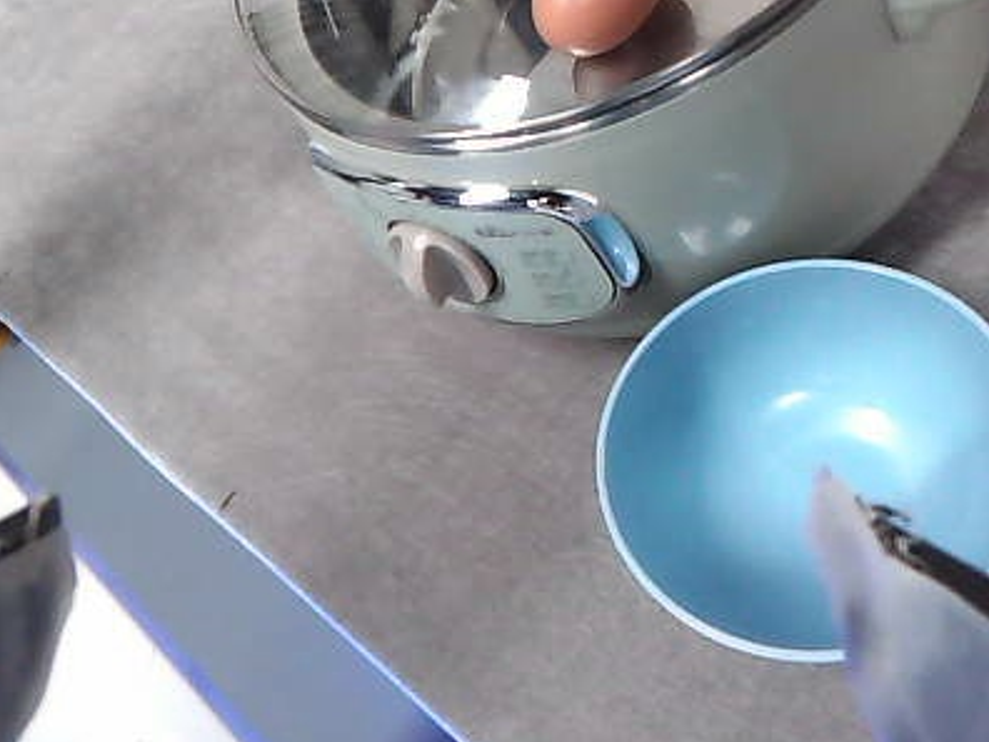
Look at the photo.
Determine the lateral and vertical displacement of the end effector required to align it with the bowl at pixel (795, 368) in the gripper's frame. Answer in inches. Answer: It's 4.4in right and 3.1in down in the gripper's frame.
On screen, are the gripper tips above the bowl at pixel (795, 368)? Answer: No.
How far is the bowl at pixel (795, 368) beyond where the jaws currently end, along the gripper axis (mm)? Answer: 220mm more.
